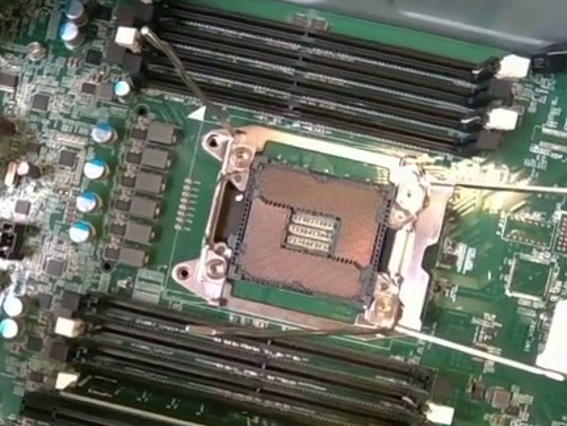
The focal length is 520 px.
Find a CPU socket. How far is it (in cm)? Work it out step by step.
Position in the image: (290, 226)
Edge pixels: (210, 210), (422, 257)
Size in pixels = sqrt((422 - 210)^2 + (257 - 210)^2) = 217 px
Physical size: about 8.6 cm
Depth = focal length * physical size / size in pixels = 520 * 8.6 / 217 = 20.6 cm
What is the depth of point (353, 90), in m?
0.21
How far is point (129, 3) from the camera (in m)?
0.22
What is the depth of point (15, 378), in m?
0.22
